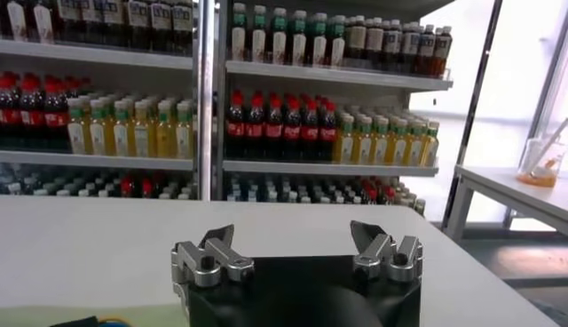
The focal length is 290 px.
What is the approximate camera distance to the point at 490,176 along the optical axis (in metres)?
0.93

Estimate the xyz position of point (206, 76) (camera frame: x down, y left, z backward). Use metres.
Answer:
(-0.275, 0.254, -0.910)

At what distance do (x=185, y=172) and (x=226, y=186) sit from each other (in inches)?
8.27

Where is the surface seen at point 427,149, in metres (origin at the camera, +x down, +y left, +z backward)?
(-0.062, -0.579, -1.196)

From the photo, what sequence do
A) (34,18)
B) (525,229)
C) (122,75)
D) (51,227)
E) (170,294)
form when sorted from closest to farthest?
1. (170,294)
2. (51,227)
3. (34,18)
4. (122,75)
5. (525,229)

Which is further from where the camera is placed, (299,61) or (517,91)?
(517,91)

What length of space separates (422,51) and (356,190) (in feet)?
2.05

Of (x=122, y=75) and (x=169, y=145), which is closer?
(x=169, y=145)

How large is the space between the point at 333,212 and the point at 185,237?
281 millimetres

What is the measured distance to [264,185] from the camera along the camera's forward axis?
1.27 metres

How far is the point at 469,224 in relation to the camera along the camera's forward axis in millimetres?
2145

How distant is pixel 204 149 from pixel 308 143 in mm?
399

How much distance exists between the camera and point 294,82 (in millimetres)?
1376

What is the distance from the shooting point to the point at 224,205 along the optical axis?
565 mm

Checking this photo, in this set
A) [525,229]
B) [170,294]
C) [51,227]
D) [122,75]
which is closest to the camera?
[170,294]

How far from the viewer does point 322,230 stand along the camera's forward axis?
50.5cm

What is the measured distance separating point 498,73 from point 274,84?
1449 millimetres

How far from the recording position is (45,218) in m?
0.46

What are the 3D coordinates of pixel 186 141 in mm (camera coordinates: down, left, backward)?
(-85, 370, -1071)

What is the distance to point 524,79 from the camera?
1.83 metres

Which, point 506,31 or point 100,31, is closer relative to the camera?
point 100,31

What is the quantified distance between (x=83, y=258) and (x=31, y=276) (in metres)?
0.05

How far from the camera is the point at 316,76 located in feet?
3.52
